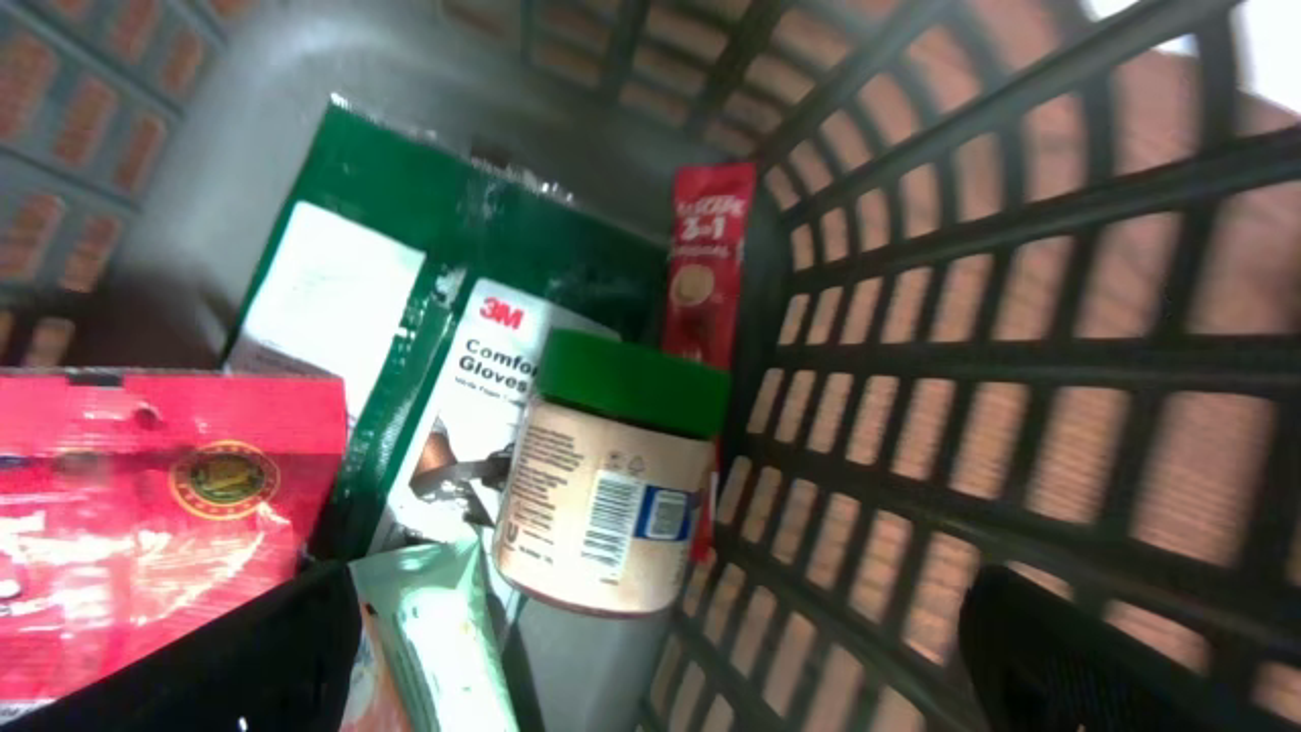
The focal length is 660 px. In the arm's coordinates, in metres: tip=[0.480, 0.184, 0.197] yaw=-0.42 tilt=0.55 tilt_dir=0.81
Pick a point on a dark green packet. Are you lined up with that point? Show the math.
Dark green packet: at (490, 230)
Where the gripper would land: (581, 497)
Gap right in the image ~ -0.031 m
Gap up in the image ~ 0.094 m
Image right, in the arm's axes = (cos(yaw), sin(yaw)) = (cos(-0.42), sin(-0.42)) = (0.913, -0.408)
Image up, in the arm's axes = (-sin(yaw), cos(yaw)) = (0.408, 0.913)
Move = gap right * image right + gap up * image up = -0.031 * (0.913, -0.408) + 0.094 * (0.408, 0.913) = (0.010, 0.098) m
Target = tip + move = (0.480, 0.184) + (0.010, 0.098) = (0.490, 0.282) m
Distance to move = sqrt(0.010**2 + 0.098**2) = 0.099 m
Lined up (within 0.02 m)? 0.099 >= 0.02, so no
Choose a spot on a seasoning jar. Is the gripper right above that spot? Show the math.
Seasoning jar: at (625, 415)
Where the gripper would land: (581, 497)
Gap right in the image ~ 0.013 m
Gap up in the image ~ 0.024 m
Image right, in the arm's axes = (cos(yaw), sin(yaw)) = (cos(-0.42), sin(-0.42)) = (0.913, -0.408)
Image up, in the arm's axes = (-sin(yaw), cos(yaw)) = (0.408, 0.913)
Move = gap right * image right + gap up * image up = 0.013 * (0.913, -0.408) + 0.024 * (0.408, 0.913) = (0.022, 0.017) m
Target = tip + move = (0.480, 0.184) + (0.022, 0.017) = (0.502, 0.201) m
Distance to move = sqrt(0.022**2 + 0.017**2) = 0.028 m
Lined up (within 0.02 m)? 0.028 >= 0.02, so no
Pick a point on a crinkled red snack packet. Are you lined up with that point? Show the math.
Crinkled red snack packet: at (169, 468)
Where the gripper would land: (581, 497)
Gap right in the image ~ -0.122 m
Gap up in the image ~ 0.007 m
Image right, in the arm's axes = (cos(yaw), sin(yaw)) = (cos(-0.42), sin(-0.42)) = (0.913, -0.408)
Image up, in the arm's axes = (-sin(yaw), cos(yaw)) = (0.408, 0.913)
Move = gap right * image right + gap up * image up = -0.122 * (0.913, -0.408) + 0.007 * (0.408, 0.913) = (-0.109, 0.056) m
Target = tip + move = (0.480, 0.184) + (-0.109, 0.056) = (0.371, 0.240) m
Distance to move = sqrt((-0.109)**2 + 0.056**2) = 0.123 m
Lined up (within 0.02 m)? 0.123 >= 0.02, so no
